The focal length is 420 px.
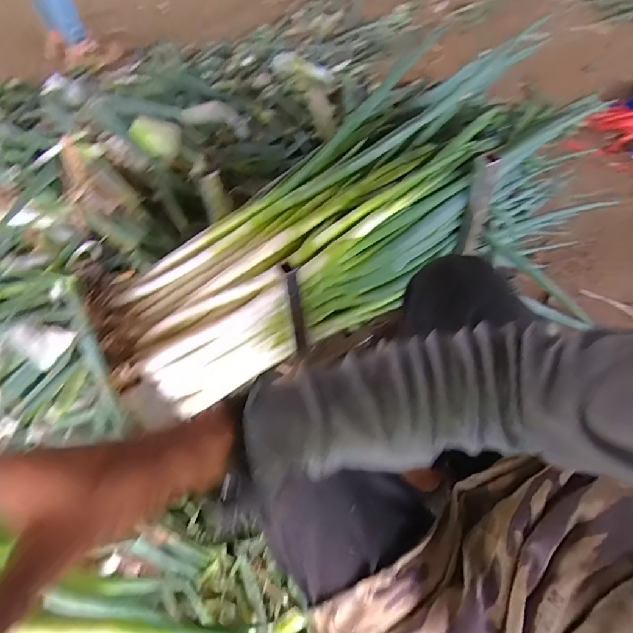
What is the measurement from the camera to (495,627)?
34.4 cm

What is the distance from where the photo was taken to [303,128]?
54.58 inches

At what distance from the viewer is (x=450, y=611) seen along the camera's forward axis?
34.7 cm

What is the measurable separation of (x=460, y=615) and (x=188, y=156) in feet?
3.370

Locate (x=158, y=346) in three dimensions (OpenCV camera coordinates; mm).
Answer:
(-232, 44, 616)

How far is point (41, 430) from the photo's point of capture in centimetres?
83.5

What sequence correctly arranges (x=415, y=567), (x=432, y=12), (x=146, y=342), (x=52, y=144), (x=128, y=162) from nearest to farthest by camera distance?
(x=415, y=567) < (x=146, y=342) < (x=52, y=144) < (x=128, y=162) < (x=432, y=12)

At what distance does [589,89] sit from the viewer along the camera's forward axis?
5.508 feet

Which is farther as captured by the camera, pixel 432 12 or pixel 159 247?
pixel 432 12

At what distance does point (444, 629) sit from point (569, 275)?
3.093 feet

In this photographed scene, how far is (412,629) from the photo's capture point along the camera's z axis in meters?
0.341

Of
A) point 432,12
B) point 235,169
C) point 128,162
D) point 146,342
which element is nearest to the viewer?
point 146,342

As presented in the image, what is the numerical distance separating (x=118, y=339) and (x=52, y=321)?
35.5 cm

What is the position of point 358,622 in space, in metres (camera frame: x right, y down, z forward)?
(0.036, 0.262, 0.358)

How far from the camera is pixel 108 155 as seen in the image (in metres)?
0.965

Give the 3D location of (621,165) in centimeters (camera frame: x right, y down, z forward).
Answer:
(88.9, -44.0, 121.9)

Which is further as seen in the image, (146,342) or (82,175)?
(82,175)

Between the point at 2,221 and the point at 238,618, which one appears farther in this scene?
the point at 2,221

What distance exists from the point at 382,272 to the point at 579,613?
1.617 feet

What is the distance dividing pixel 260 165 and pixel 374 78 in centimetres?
61.1

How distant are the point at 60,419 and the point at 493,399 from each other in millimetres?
816

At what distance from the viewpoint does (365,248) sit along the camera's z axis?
2.194 ft

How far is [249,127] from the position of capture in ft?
4.191
